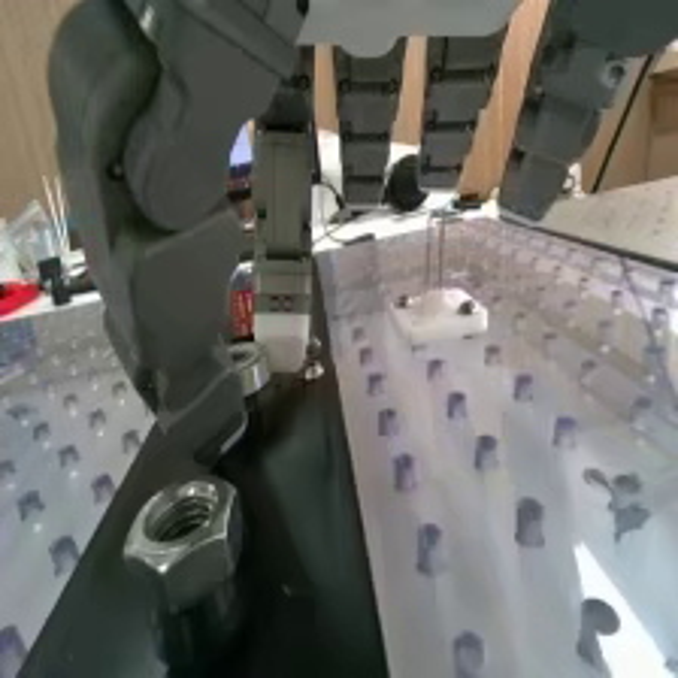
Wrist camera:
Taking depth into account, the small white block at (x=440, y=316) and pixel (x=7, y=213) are 121.5 inches apart.
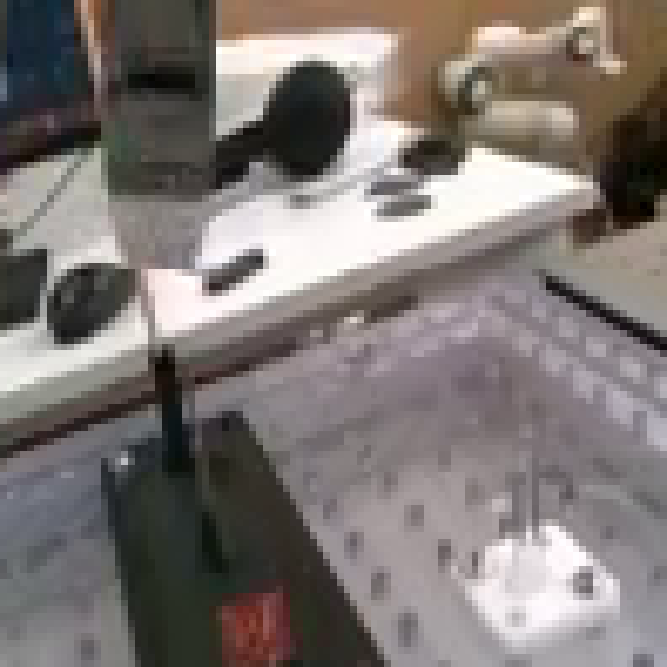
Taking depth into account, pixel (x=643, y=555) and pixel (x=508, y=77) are 103.0 inches apart.
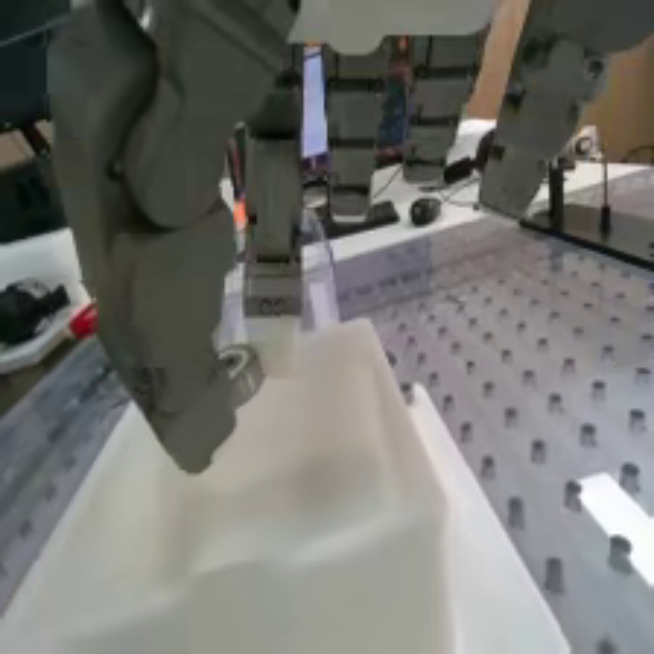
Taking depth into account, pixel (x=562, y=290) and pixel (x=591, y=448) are 6.3 inches apart.
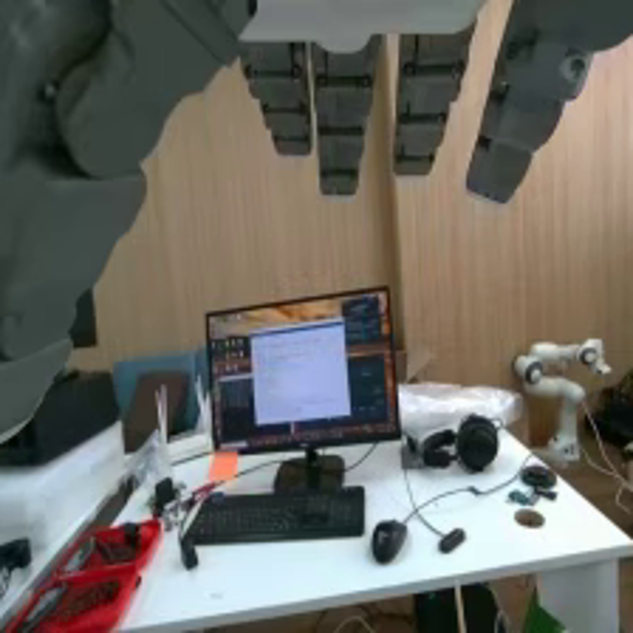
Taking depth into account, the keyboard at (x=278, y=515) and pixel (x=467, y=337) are 77.2 inches apart.
